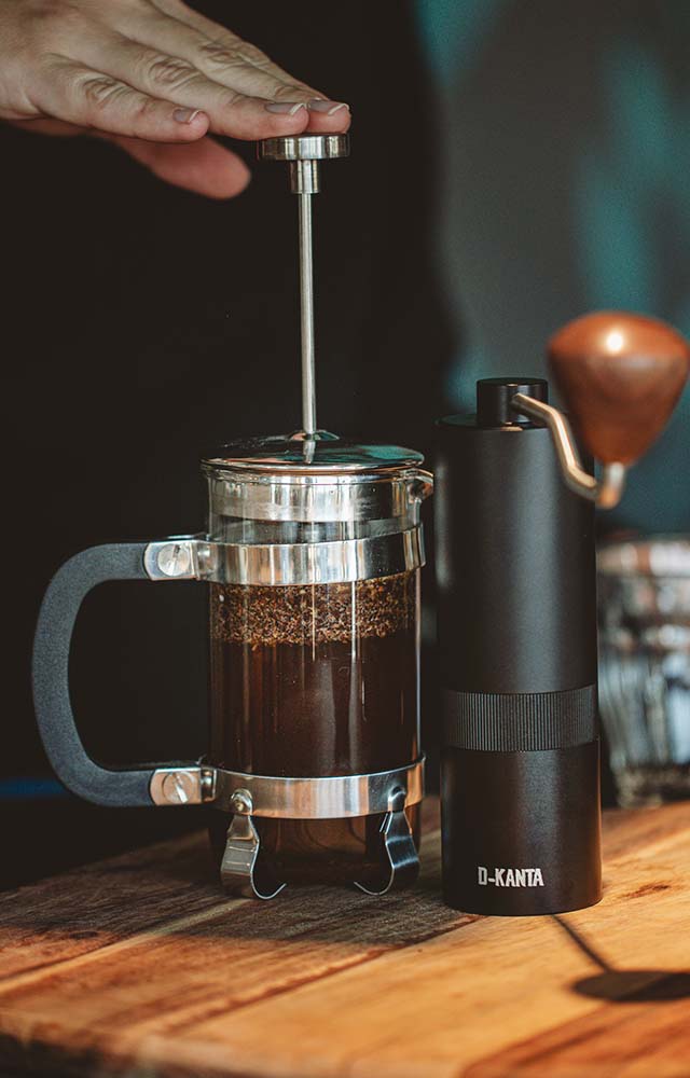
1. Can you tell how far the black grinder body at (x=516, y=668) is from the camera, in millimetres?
approx. 852mm
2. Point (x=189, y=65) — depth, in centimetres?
approx. 99.7cm
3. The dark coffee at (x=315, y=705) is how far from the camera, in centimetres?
approx. 87.3cm
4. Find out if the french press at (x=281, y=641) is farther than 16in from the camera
yep
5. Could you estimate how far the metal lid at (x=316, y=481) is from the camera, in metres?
approx. 0.866m
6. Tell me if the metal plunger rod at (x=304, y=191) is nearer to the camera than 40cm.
nope
